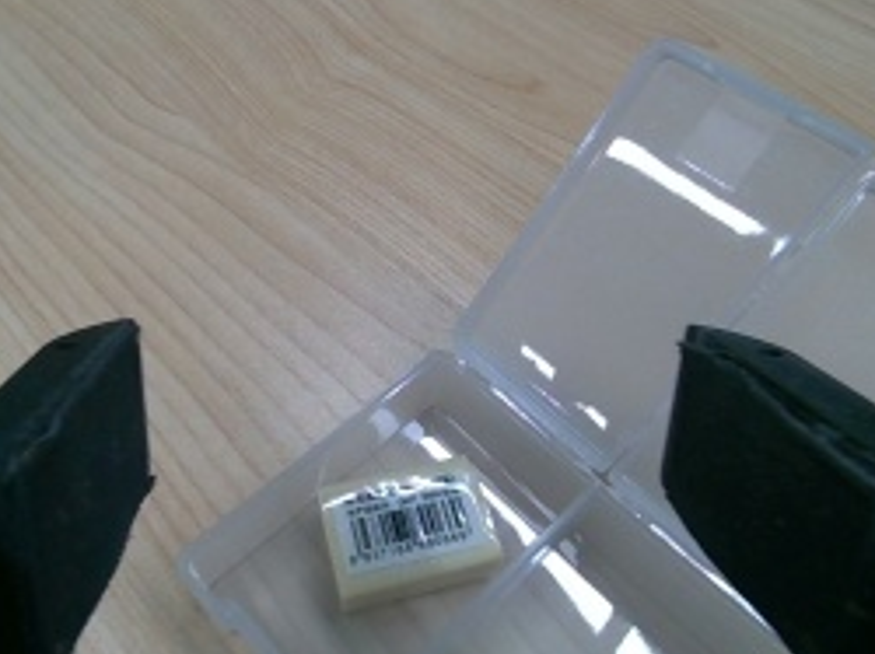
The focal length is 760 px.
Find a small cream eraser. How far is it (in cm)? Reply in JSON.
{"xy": [411, 529], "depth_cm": 14.8}
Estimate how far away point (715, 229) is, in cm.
13.6
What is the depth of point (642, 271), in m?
0.14
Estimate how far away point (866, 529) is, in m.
0.07
